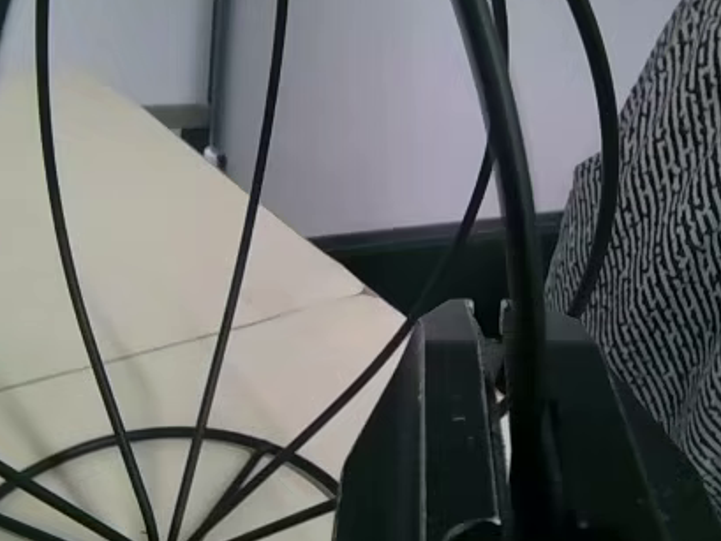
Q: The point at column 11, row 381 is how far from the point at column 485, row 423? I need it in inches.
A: 9.4
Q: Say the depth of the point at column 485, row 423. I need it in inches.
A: 2.6
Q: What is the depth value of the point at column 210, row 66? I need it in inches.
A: 35.0
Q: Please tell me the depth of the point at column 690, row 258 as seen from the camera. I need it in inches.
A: 14.2
